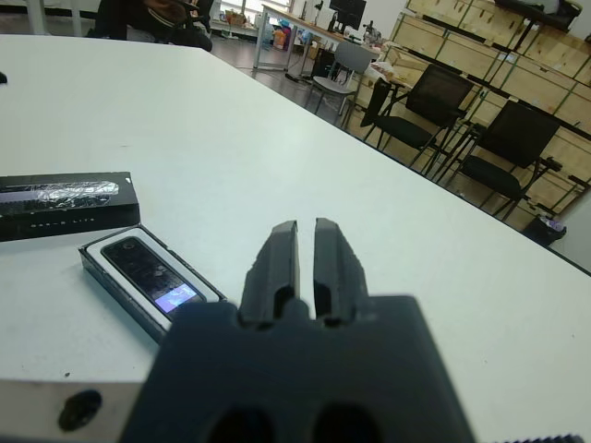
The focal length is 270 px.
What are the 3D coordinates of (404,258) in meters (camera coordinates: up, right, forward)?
(-0.029, 0.132, 0.365)

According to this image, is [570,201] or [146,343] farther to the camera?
[570,201]

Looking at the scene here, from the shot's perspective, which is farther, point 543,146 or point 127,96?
point 543,146

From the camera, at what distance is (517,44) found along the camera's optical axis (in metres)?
1.981

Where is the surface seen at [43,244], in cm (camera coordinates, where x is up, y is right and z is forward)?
(-0.6, -21.0, 21.6)

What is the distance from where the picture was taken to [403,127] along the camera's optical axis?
2.182 metres

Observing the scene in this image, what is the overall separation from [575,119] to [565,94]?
192 millimetres

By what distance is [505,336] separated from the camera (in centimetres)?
31.4

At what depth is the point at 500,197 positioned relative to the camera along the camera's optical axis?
227.4 centimetres

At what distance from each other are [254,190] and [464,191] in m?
2.553

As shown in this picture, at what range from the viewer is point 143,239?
226mm

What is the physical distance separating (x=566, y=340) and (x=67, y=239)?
0.569 m

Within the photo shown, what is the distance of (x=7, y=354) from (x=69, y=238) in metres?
0.103

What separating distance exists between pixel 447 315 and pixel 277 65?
4.211m

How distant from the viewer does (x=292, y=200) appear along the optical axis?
1.257 ft

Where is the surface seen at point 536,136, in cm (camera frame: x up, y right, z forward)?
(72.5, 167.0, 194.1)

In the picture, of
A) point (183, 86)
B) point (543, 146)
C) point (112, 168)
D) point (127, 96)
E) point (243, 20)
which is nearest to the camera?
point (112, 168)

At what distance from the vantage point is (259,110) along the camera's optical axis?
2.058ft

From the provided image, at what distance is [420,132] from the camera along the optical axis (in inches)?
86.73

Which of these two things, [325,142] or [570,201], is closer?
[325,142]

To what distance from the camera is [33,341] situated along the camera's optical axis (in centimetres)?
16.5

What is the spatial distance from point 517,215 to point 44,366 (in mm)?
2888

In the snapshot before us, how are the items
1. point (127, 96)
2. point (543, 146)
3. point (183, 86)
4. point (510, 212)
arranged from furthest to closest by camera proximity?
point (510, 212), point (543, 146), point (183, 86), point (127, 96)
